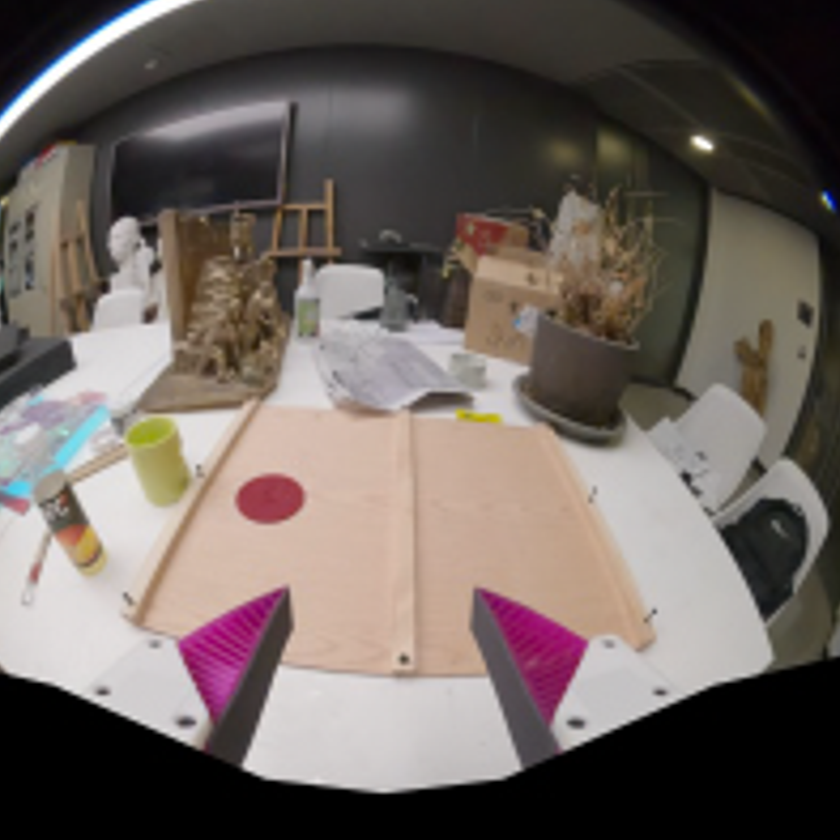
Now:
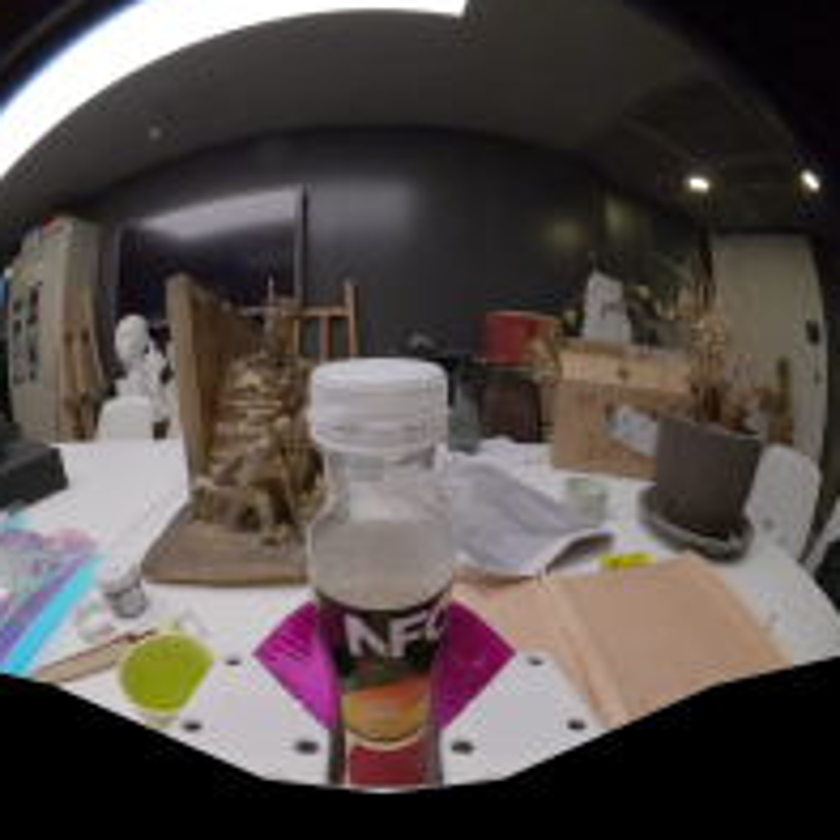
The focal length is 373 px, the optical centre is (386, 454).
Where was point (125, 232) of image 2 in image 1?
[120, 146]
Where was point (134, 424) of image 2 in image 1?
[126, 312]
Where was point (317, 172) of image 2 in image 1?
[307, 85]
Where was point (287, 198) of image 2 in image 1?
[277, 107]
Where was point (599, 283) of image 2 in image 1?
[574, 203]
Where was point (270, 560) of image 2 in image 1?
[220, 391]
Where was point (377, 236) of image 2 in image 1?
[360, 140]
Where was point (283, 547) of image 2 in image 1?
[230, 384]
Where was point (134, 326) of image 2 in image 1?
[126, 227]
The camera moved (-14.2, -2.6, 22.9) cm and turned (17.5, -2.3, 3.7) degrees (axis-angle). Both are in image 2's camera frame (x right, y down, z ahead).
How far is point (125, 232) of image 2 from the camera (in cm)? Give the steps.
Same point in image 1: (120, 146)
Lens distortion: too large to triangulate
Depth by eye ≈ 189.1 cm
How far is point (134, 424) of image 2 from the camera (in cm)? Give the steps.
Same point in image 1: (126, 312)
Lens distortion: too large to triangulate
Depth by eye ≈ 150.0 cm
